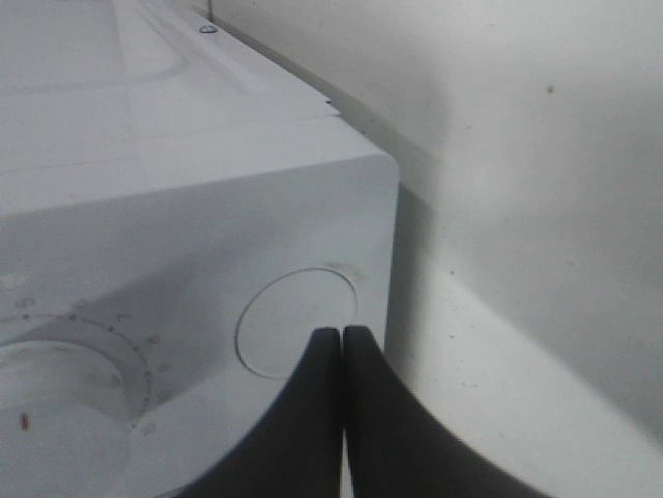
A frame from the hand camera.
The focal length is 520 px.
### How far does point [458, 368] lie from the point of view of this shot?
Point [458, 368] sits about 5.9 inches away.

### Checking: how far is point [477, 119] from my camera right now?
I'd estimate 5.1 inches.

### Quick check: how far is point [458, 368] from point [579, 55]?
Looks like 3.5 inches.

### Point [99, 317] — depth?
Roughly 4.3 inches from the viewpoint.

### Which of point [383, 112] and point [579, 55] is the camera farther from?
Point [383, 112] is deeper.

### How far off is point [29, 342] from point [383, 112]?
approx 4.5 inches

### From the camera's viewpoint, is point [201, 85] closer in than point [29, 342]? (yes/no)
no

